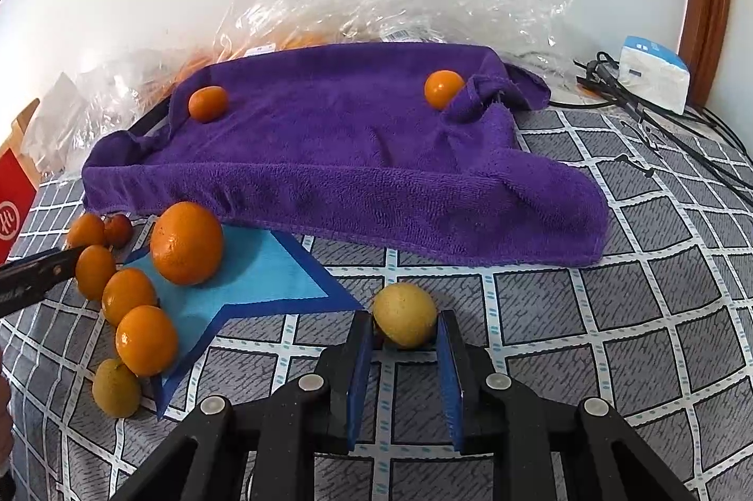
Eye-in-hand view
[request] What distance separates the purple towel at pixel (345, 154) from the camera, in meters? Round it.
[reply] Estimated at 0.20 m.
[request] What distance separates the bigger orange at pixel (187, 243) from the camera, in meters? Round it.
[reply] Estimated at 0.13 m.
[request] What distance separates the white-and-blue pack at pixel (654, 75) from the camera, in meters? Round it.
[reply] Estimated at 0.24 m.
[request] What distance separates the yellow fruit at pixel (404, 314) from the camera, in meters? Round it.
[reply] Estimated at 0.11 m.
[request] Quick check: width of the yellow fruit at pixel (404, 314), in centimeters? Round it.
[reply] Just about 2 cm.
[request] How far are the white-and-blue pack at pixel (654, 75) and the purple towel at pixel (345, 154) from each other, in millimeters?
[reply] Close to 340 mm.
